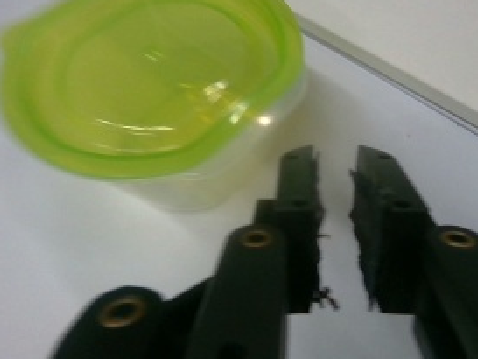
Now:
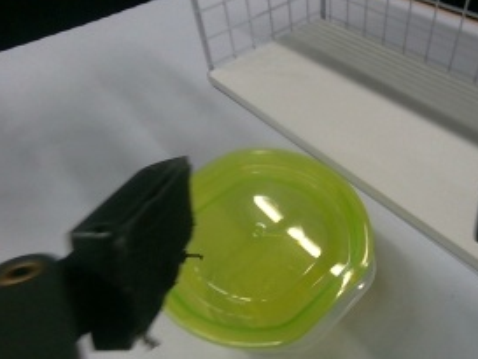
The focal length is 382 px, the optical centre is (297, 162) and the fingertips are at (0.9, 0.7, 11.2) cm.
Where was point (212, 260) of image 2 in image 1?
[95, 92]
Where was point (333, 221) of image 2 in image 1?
[255, 39]
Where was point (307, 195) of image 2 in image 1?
[220, 12]
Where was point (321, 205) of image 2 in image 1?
[239, 22]
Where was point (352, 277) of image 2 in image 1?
[274, 93]
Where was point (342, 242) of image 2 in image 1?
[265, 58]
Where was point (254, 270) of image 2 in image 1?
[147, 98]
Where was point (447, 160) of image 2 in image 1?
out of view
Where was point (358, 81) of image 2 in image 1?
out of view
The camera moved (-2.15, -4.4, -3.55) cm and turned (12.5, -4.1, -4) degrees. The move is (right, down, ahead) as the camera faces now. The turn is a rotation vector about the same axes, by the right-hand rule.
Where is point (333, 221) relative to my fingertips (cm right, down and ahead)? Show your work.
Same point in image 1: (255, 39)
Lens distortion: small
Without the rotation = (255, 39) rotated by (-12.5, 4.1, 4) degrees = (289, 125)
Shift in y = 125 - 221 = -96 px
Pixels from centre = 125 - 162 = -37 px
Depth = (focal length × move down - pixels from centre × move ahead) / shift = (382 × (-4.4) - (-37) × (-3.55)) / (-96) = (-1680.8 - 131.35) / (-96) = -1812.15 / (-96) = 18.9 cm
Right of the camera = (x - centre x) × depth / focal length = (333 - 297) × 18.9 / 382 = 1.8 cm
Down from the camera = (y - centre y) × depth / focal length = (221 - 162) × 18.9 / 382 = 2.9 cm
Offset = (right, down, depth) - fingertips = (1.8, 2.9, 18.9) - (0.9, 0.7, 11.2) = (0.9, 2.2, 7.7) cm
Between the fingers? no
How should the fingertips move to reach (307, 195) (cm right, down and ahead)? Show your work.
Same point in image 1: (220, 12)
Lens distortion: small
Without the rotation = (220, 12) rotated by (-12.5, 4.1, 4) degrees = (259, 99)
Shift in y = 99 - 195 = -96 px
Pixels from centre = 99 - 162 = -63 px
Depth = (focal length × move down - pixels from centre × move ahead) / shift = (382 × (-4.4) - (-63) × (-3.55)) / (-96) = (-1680.8 - 223.65) / (-96) = -1904.45 / (-96) = 19.8 cm
Right of the camera = (x - centre x) × depth / focal length = (307 - 297) × 19.8 / 382 = 0.5 cm
Down from the camera = (y - centre y) × depth / focal length = (195 - 162) × 19.8 / 382 = 1.7 cm
Offset = (right, down, depth) - fingertips = (0.5, 1.7, 19.8) - (0.9, 0.7, 11.2) = (-0.4, 1.0, 8.6) cm
Between the fingers? no
